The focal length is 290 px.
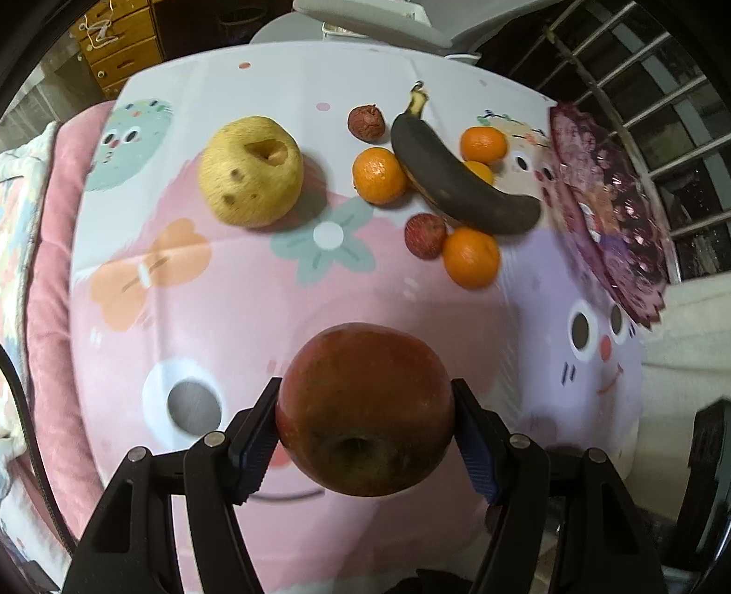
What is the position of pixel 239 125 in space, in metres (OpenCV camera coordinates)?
(-0.072, -0.101, 0.134)

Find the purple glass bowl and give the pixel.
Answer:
(606, 210)

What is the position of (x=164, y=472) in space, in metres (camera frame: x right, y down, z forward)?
(-0.058, 0.050, 0.055)

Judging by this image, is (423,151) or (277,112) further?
(277,112)

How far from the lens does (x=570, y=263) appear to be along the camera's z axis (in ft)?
0.826

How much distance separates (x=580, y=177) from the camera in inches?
11.06

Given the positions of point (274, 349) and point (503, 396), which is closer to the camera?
point (274, 349)

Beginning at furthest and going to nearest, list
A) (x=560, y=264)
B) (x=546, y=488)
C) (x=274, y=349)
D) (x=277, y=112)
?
(x=560, y=264) > (x=277, y=112) > (x=274, y=349) > (x=546, y=488)

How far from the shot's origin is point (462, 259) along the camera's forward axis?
18.4 centimetres

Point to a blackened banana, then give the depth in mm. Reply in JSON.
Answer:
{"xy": [458, 181], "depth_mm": 160}

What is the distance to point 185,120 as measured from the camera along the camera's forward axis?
0.182m

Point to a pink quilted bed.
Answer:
[43,255]

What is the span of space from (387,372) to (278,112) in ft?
0.771

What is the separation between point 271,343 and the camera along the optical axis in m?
0.174

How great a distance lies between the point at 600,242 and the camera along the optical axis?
27.3 centimetres

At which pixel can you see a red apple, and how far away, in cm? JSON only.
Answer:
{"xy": [365, 409], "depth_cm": 7.3}

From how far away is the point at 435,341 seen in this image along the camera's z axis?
20.0 centimetres

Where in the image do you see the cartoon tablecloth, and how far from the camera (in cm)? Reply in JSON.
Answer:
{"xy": [254, 293], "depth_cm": 17.7}

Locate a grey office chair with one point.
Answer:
[365, 13]

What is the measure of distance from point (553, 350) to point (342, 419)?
240 mm

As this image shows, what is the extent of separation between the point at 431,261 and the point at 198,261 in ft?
0.546

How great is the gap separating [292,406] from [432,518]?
0.632 feet

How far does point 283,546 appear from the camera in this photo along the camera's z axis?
0.147 meters
